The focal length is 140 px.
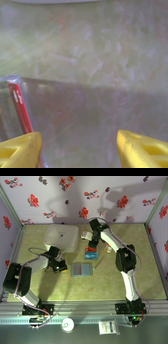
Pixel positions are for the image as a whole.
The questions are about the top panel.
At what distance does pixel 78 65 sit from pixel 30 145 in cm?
11.3

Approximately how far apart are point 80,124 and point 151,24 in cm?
16.5

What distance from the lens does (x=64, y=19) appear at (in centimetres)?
15.7

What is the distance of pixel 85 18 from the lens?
6.44 inches

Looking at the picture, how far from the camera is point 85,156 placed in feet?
0.607

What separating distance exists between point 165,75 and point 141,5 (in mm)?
104

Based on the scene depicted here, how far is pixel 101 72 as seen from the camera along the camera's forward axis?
0.582ft

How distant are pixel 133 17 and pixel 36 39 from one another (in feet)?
0.420

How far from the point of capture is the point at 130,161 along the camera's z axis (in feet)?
0.240

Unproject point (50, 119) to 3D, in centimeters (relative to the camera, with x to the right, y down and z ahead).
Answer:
(-4.1, 4.3, 16.6)

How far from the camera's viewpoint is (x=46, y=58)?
156 millimetres

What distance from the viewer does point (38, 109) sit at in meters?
0.160

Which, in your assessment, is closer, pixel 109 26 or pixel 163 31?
pixel 109 26

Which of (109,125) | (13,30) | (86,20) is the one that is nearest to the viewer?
(13,30)

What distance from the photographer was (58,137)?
0.171 m

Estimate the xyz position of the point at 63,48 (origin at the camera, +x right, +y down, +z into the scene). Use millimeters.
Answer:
(-24, -42, 160)
